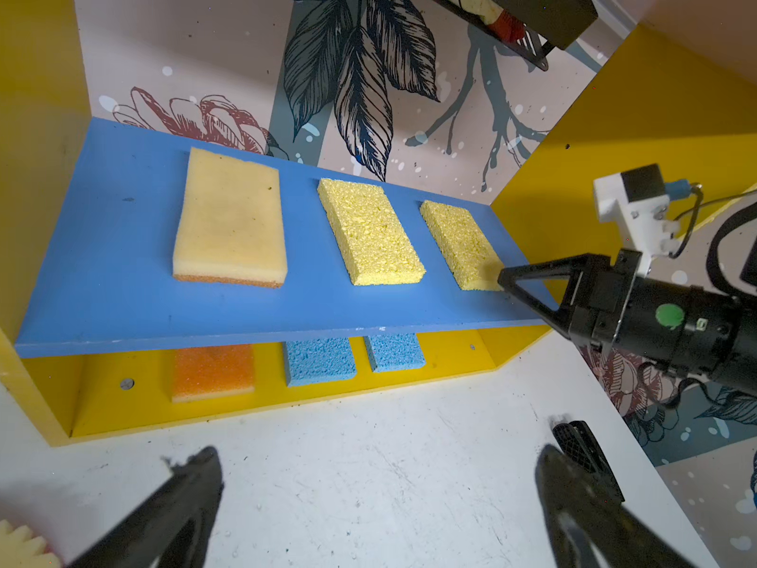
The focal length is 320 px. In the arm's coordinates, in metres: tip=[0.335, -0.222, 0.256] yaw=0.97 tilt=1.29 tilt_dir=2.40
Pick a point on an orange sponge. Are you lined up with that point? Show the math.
Orange sponge: at (213, 371)
Going straight down, the gripper lands at: (240, 564)
Error right in the picture ≈ -0.063 m
Error up in the picture ≈ 0.123 m
Picture right, in the arm's axes = (cos(yaw), sin(yaw)) = (cos(0.97), sin(0.97)) = (0.565, 0.825)
Picture up, in the arm's axes = (-sin(yaw), cos(yaw)) = (-0.825, 0.565)
Move = error right × picture right + error up × picture up = -0.063 × (0.565, 0.825) + 0.123 × (-0.825, 0.565) = (-0.137, 0.018) m
New position = tip + move = (0.335, -0.222) + (-0.137, 0.018) = (0.198, -0.204) m
Distance to move = √((-0.137)² + 0.018²) = 0.138 m
Lined up (within 0.02 m)? 0.138 ≥ 0.02, so no
